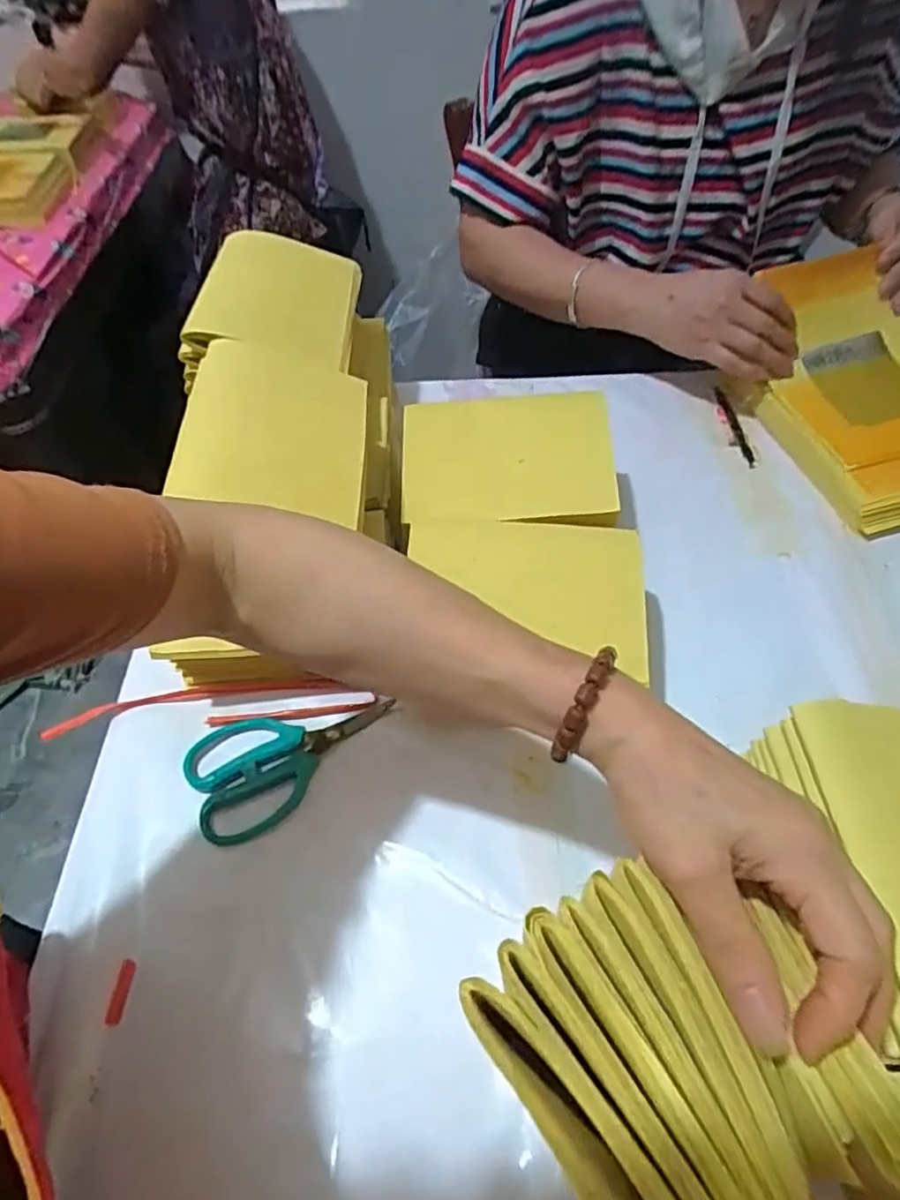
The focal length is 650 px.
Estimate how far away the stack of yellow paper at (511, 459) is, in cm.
50.3
